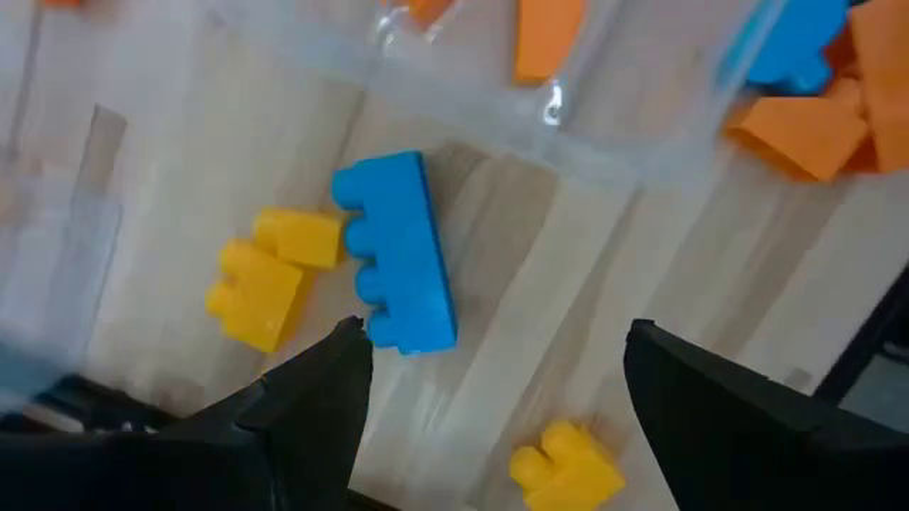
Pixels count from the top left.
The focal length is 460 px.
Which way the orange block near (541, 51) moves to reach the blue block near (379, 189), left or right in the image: left.
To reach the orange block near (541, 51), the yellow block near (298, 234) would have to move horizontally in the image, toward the right.
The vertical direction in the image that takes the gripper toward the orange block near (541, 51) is up.
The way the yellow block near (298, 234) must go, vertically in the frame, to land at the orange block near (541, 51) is up.
